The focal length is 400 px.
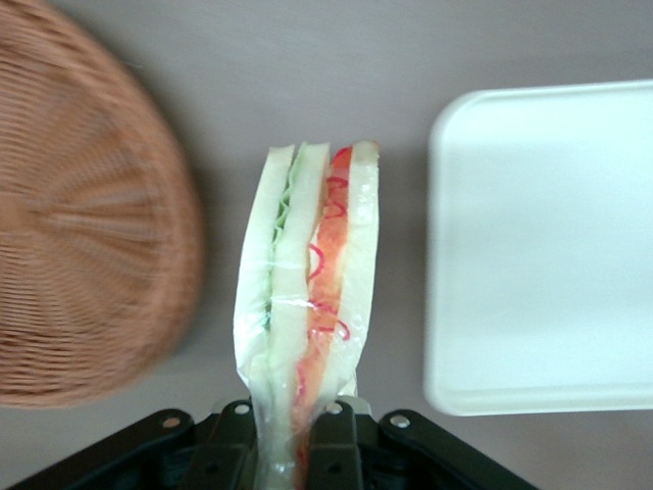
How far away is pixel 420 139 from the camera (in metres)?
0.28

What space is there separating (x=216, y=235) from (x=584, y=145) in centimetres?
27.2

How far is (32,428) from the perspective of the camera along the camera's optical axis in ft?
1.24

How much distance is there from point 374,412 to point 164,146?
283mm

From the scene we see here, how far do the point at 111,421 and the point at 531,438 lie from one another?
394 mm

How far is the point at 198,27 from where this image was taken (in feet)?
0.84

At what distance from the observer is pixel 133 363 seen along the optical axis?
28.5 cm

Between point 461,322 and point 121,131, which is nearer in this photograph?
point 121,131

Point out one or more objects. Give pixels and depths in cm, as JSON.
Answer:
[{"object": "tray", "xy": [551, 246], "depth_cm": 30.0}, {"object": "basket", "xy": [82, 213], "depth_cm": 28.7}]

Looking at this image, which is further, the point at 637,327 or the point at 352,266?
the point at 637,327

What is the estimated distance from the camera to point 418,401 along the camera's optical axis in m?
0.35

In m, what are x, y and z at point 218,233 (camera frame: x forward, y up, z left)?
(0.302, 0.013, 0.084)

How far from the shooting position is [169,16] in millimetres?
253

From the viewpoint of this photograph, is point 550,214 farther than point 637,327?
No

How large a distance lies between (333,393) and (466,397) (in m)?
0.28

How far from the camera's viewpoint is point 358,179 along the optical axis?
0.460 ft

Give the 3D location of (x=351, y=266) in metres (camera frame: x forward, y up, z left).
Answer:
(0.125, -0.005, -0.007)

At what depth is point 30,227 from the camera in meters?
0.29
